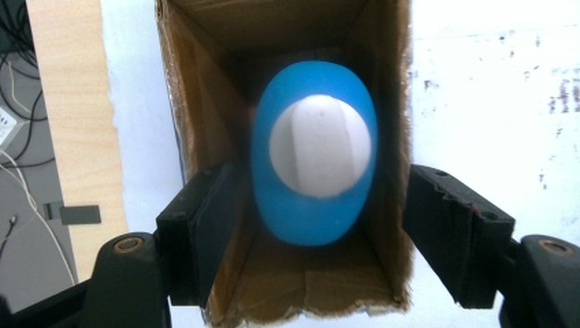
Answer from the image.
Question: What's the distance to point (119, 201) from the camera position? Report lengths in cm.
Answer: 32.4

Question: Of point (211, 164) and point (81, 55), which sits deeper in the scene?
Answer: point (81, 55)

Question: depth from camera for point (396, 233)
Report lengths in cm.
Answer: 12.0

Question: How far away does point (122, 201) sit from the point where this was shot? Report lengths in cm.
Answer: 32.4

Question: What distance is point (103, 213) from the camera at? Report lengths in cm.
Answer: 32.8

